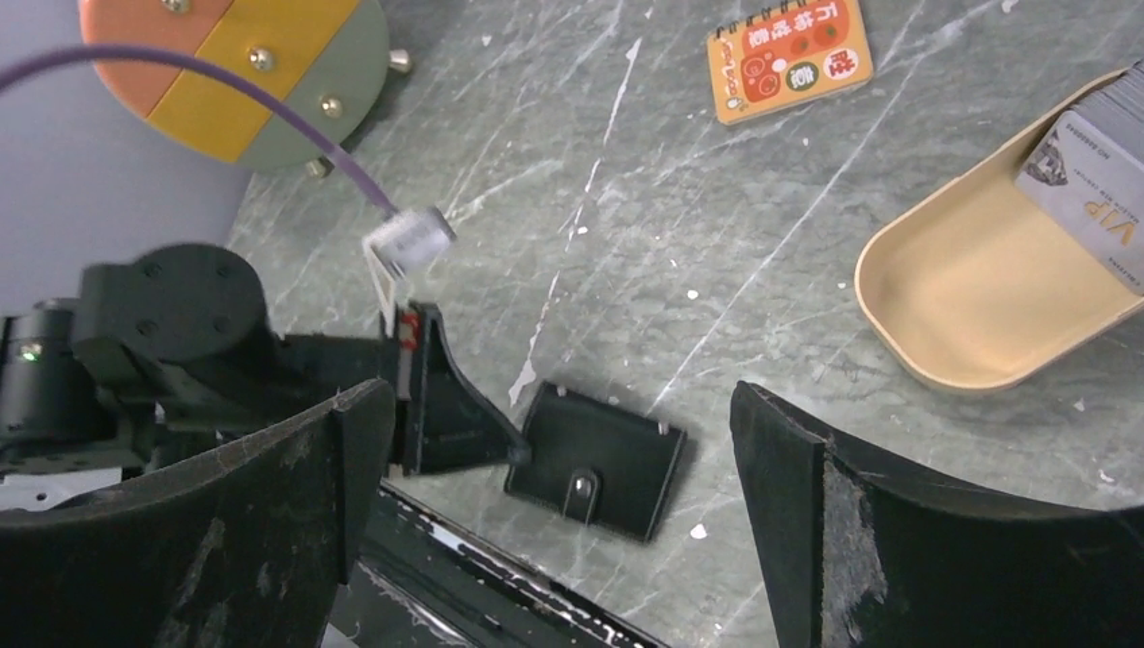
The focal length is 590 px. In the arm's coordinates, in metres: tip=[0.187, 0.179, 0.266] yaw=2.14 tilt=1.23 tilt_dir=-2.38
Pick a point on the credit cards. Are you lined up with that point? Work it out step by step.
Credit cards: pixel (1096, 161)
Where the gripper would land, going straight down: (768, 462)
Error right in the image: about 0.179 m
Error up in the image: about 0.133 m
Image right, in the arm's axes = (cos(yaw), sin(yaw)) = (cos(2.14), sin(2.14)) = (-0.539, 0.842)
Image up, in the arm's axes = (-sin(yaw), cos(yaw)) = (-0.842, -0.539)
Move = error right * image right + error up * image up = 0.179 * (-0.539, 0.842) + 0.133 * (-0.842, -0.539) = (-0.208, 0.079) m
New position = tip + move = (0.187, 0.179) + (-0.208, 0.079) = (-0.021, 0.258) m
Length of the move = sqrt((-0.208)^2 + 0.079^2) = 0.222 m
Lined up (within 0.02 m)? 0.222 >= 0.02, so no
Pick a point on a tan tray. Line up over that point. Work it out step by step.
Tan tray: pixel (965, 290)
Where the gripper would land, going straight down: (768, 462)
Error right in the image: about 0.120 m
Error up in the image: about 0.092 m
Image right, in the arm's axes = (cos(yaw), sin(yaw)) = (cos(2.14), sin(2.14)) = (-0.539, 0.842)
Image up, in the arm's axes = (-sin(yaw), cos(yaw)) = (-0.842, -0.539)
Move = error right * image right + error up * image up = 0.120 * (-0.539, 0.842) + 0.092 * (-0.842, -0.539) = (-0.142, 0.051) m
New position = tip + move = (0.187, 0.179) + (-0.142, 0.051) = (0.045, 0.230) m
Length of the move = sqrt((-0.142)^2 + 0.051^2) = 0.151 m
Lined up to begin with (within 0.02 m)? 0.151 >= 0.02, so no
